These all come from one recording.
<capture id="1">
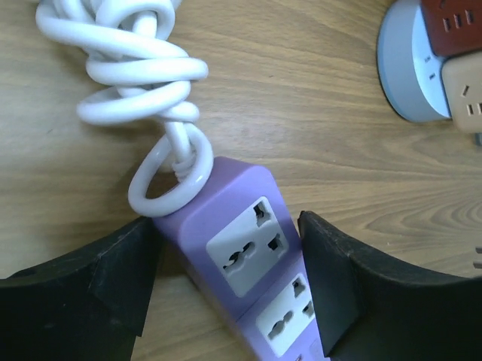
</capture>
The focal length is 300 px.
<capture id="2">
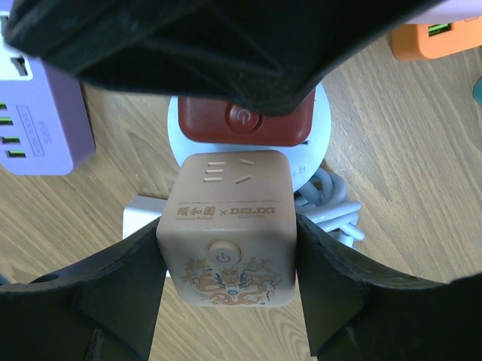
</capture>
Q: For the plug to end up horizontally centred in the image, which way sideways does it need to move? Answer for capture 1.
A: left
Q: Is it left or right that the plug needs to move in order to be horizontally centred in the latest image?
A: right
